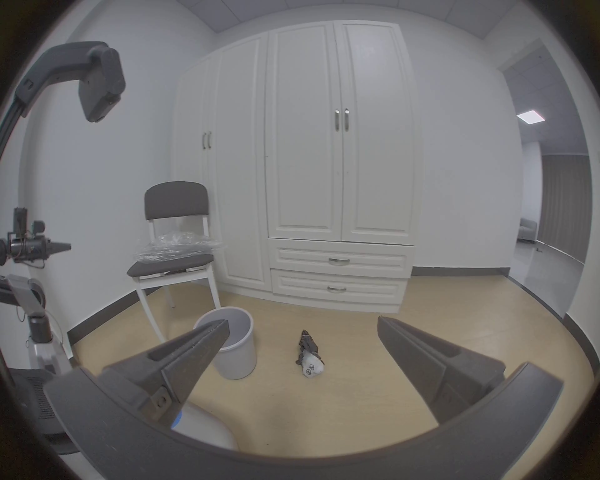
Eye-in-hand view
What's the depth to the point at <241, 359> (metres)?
0.477 metres.
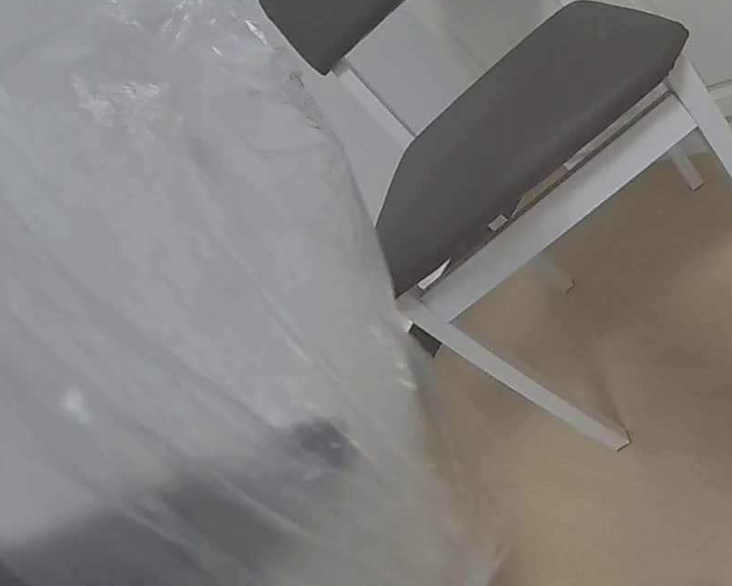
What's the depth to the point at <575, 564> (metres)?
0.577 metres.
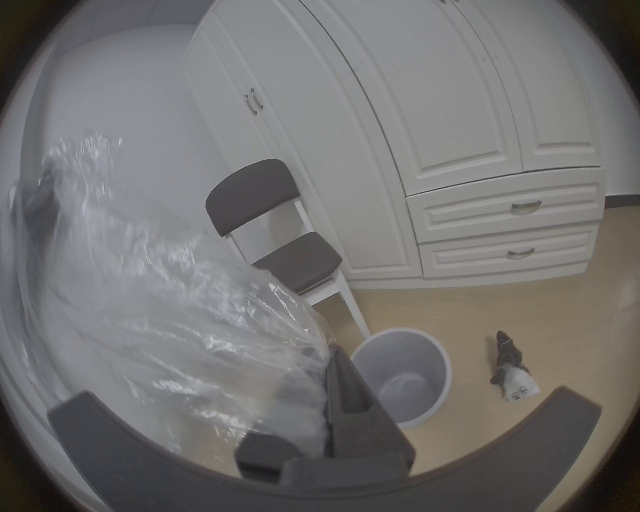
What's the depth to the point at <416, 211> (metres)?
0.536 metres.
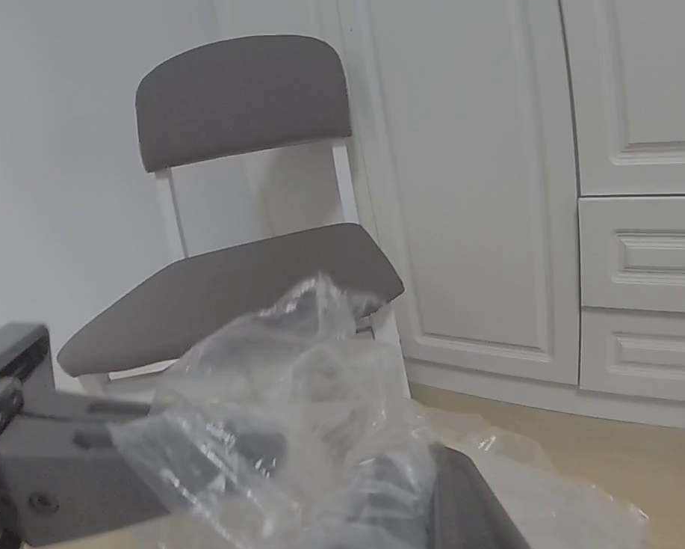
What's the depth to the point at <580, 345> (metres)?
0.592 metres.
